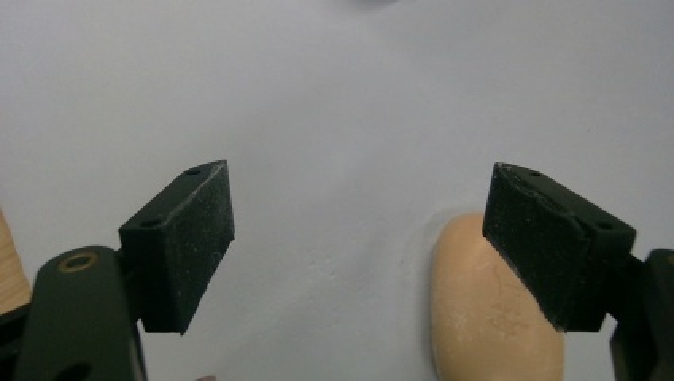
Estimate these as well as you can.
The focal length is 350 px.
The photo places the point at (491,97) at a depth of 0.23 metres.
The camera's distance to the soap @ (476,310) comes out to 0.15 metres.
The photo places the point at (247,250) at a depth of 0.19 metres.
